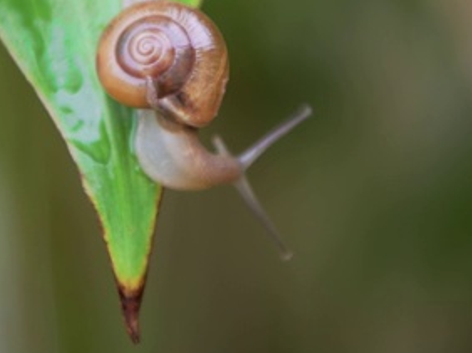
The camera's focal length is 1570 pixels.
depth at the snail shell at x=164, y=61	0.164 m
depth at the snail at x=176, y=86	0.171 m
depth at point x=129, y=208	0.134 m
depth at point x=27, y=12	0.139 m
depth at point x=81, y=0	0.140 m
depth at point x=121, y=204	0.134 m
